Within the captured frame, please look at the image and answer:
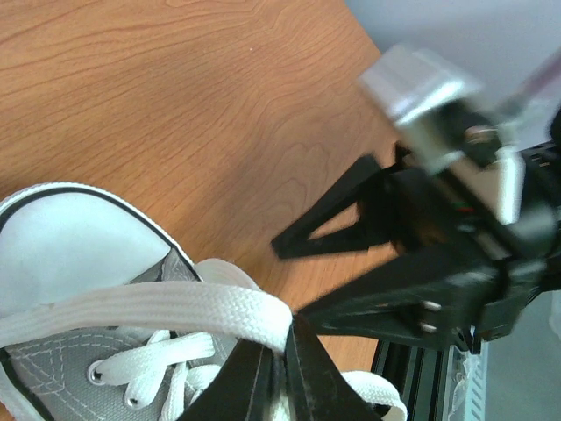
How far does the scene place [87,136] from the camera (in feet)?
0.64

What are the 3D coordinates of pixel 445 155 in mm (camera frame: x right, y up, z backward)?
(64, 22, -130)

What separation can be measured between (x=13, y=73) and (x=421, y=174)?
22.1 cm

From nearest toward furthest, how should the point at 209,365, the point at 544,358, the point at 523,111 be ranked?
the point at 523,111, the point at 209,365, the point at 544,358

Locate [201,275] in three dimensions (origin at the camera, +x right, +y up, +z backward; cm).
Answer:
(-3.8, -3.2, -17.1)

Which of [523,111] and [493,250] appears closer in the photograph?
[523,111]

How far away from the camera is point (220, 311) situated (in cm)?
7.6

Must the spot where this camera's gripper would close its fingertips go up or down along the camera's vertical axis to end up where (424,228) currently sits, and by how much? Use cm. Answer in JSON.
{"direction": "up", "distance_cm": 2.7}

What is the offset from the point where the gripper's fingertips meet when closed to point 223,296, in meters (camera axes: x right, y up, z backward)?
(-0.013, 0.015, 0.017)

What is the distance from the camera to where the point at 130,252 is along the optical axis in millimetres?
146

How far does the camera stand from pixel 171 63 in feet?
0.83

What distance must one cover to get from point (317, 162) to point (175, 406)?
0.24 meters

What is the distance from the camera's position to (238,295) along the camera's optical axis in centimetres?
7.8

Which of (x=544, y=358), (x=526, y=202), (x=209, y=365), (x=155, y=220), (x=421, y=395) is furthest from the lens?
(x=544, y=358)

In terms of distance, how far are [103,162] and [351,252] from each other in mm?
157

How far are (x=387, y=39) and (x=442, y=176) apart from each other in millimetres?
504

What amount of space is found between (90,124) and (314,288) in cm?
18.8

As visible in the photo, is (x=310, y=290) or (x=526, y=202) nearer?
(x=526, y=202)

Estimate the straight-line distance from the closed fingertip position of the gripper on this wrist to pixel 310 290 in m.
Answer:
0.17

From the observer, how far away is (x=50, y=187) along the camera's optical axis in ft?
0.46

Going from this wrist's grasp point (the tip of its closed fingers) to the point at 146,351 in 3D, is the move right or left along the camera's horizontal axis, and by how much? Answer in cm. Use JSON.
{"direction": "left", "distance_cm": 4.8}

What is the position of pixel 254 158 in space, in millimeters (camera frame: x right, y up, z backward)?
(-18, 43, -273)

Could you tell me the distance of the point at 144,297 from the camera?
0.09 metres

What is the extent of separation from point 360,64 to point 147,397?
46.0 centimetres

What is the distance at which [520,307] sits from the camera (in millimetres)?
146

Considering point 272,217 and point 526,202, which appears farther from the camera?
point 272,217

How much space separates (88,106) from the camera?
0.20m
